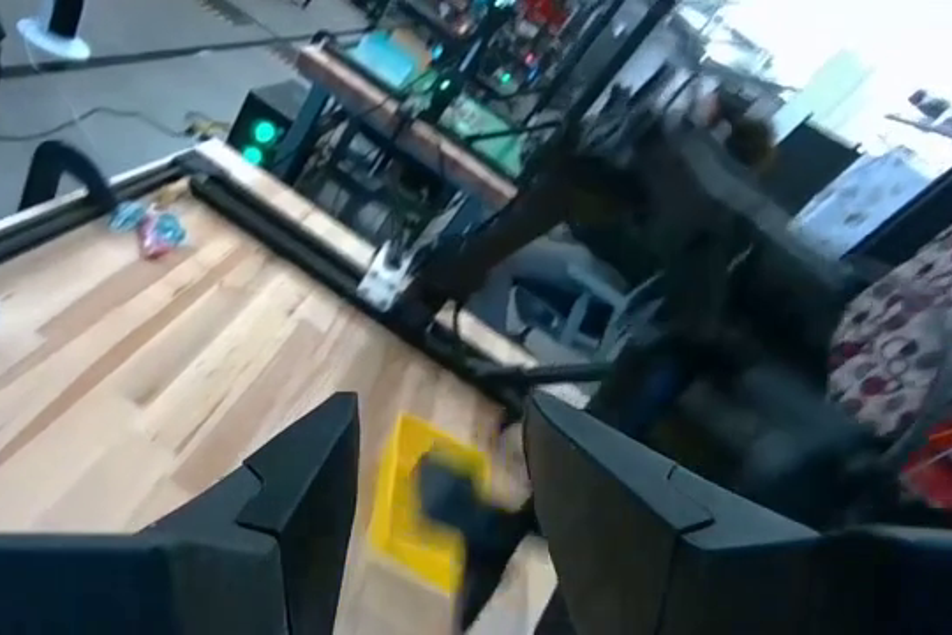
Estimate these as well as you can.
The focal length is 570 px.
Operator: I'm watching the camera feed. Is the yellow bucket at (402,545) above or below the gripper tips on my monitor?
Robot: below
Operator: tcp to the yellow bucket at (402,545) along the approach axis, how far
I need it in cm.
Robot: 28
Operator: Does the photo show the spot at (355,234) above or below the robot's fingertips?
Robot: above
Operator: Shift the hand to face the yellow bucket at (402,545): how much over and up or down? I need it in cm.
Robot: left 1 / down 27
